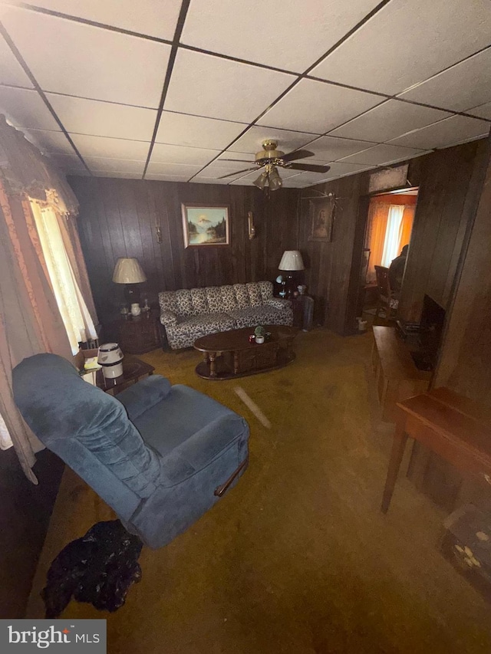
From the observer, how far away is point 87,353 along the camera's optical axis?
9.05ft

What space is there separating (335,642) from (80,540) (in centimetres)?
146

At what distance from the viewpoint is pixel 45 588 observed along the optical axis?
4.46ft

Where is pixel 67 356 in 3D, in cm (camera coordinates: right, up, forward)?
(-150, -25, 221)

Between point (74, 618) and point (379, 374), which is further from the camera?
point (379, 374)

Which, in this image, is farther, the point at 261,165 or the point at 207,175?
the point at 207,175

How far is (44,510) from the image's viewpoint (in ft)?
5.45

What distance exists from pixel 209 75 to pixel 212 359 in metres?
2.60

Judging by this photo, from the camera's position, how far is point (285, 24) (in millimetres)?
1040

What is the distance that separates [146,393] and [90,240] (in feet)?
10.6

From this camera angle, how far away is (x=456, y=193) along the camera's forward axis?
2727 millimetres

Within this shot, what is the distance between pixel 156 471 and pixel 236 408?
4.91 feet

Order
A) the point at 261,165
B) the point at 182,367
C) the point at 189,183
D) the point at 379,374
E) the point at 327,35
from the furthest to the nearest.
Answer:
the point at 189,183 > the point at 182,367 > the point at 379,374 > the point at 261,165 > the point at 327,35

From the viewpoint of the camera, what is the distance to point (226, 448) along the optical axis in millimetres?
1650

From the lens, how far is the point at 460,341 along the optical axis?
152 centimetres

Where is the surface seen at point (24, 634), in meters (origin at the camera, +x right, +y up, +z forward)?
(-0.99, -1.37, 1.17)

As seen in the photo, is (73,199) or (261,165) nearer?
(261,165)

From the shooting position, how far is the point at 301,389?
3.09 metres

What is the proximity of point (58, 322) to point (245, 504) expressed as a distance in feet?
6.59

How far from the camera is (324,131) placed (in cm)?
220

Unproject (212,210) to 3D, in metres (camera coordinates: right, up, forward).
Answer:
(-0.59, 2.06, 4.64)

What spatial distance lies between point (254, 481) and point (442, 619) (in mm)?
1159

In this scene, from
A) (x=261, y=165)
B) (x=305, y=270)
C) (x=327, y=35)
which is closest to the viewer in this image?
(x=327, y=35)
